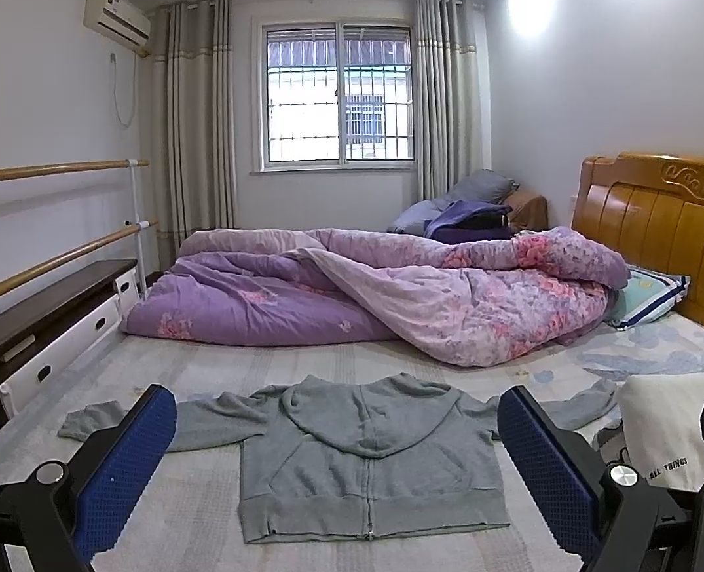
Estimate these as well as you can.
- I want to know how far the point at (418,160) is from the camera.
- About 3.31 m
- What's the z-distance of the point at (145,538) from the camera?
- About 0.46 m
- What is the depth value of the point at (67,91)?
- About 1.96 m
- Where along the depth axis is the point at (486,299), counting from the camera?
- About 1.10 m
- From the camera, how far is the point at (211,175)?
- About 3.19 m
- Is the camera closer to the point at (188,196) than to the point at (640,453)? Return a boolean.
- False
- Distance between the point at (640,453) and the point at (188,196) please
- About 3.47 m
